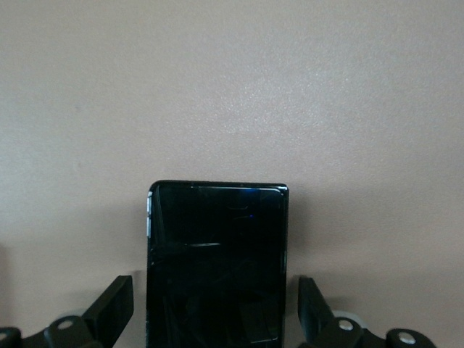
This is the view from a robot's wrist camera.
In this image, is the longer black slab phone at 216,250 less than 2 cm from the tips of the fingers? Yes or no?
no
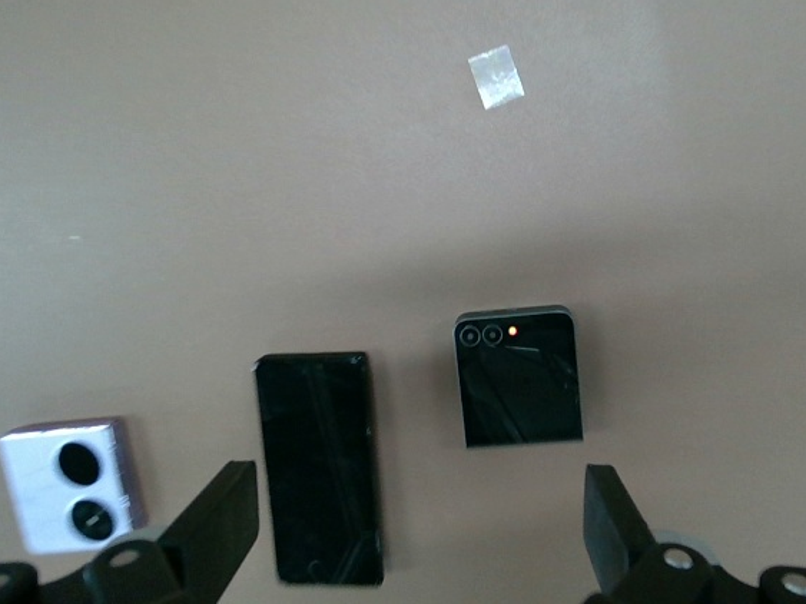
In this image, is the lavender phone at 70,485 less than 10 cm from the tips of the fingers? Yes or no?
no
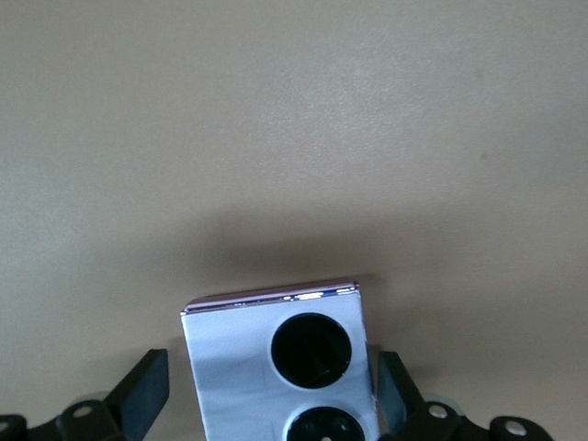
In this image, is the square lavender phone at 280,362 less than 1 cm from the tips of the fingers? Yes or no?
no
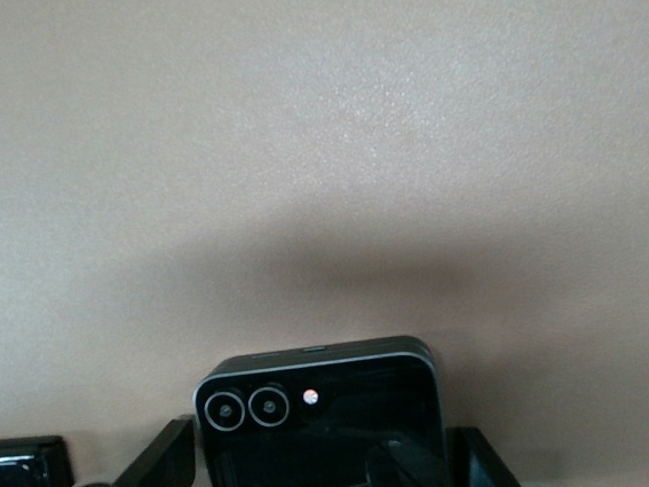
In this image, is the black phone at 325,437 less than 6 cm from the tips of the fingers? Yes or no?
yes
